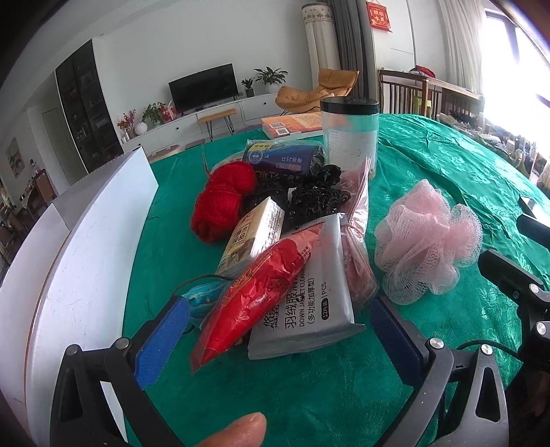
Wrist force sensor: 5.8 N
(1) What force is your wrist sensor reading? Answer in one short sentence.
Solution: My wrist force sensor reads 5.8 N.
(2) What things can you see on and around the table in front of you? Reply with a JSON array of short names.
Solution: ["white box", "green tablecloth", "red packet", "silver and white packet", "pink mesh puff", "red yarn-like item", "crinkled black item", "clear container with black lid", "television", "tan chair", "potted plants"]
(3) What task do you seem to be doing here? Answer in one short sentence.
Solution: I seem to be sorting or picking up assorted items from a table, perhaps to put them in a box.
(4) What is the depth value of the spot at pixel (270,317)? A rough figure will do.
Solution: 146 millimeters from the camera.
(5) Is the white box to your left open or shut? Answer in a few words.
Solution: It is open.
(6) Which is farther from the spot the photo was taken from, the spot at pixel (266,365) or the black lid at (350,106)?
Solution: It would be the black lid at (350,106).
